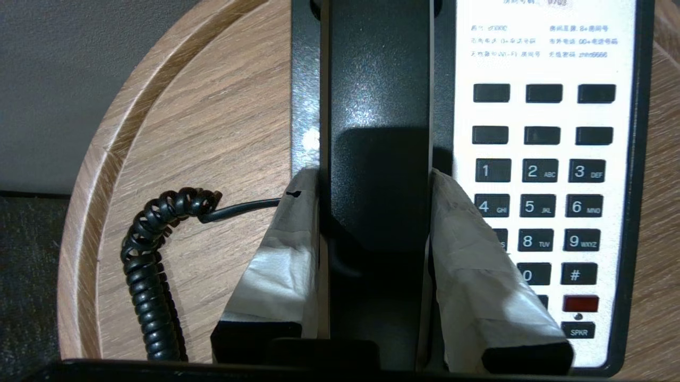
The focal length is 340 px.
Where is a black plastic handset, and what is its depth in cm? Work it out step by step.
Position in the image: (376, 32)
Endpoints: (320, 184), (429, 184)
Size in the image = 429 - 320 = 109 px
Physical size ~ 3.8 cm
Depth = focal length * physical size / size in the image = 340 * 3.8 / 109 = 11.9 cm
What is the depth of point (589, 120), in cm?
14.2
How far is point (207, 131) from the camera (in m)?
0.19
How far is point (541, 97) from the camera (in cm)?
14.0
